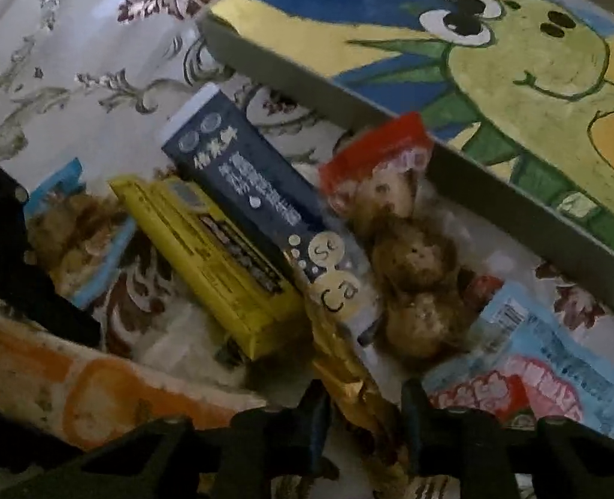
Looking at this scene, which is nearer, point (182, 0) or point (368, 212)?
point (368, 212)

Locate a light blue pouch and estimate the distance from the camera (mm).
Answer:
[543, 381], 156 mm

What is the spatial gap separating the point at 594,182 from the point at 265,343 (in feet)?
0.607

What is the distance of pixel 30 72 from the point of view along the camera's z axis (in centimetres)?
27.6

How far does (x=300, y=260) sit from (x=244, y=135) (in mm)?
74

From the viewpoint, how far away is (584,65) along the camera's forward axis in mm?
253

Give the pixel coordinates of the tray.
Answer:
(568, 242)

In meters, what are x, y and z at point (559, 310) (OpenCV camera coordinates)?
(0.112, 0.026, 0.176)

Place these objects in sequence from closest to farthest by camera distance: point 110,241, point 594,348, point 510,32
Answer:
point 594,348
point 110,241
point 510,32

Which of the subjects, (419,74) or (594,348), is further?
(419,74)

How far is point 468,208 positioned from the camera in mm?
197

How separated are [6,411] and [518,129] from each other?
0.275 metres

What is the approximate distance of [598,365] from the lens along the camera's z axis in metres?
0.159

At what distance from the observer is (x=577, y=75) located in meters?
0.248

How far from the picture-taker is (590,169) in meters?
0.206

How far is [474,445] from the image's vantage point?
0.080 meters

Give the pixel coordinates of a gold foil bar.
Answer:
[355,381]

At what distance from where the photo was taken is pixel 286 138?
0.778 feet

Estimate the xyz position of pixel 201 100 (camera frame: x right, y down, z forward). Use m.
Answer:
(-0.060, -0.083, 0.236)

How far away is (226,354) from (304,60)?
0.191m

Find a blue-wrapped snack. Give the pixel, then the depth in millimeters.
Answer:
(81, 241), 210 millimeters
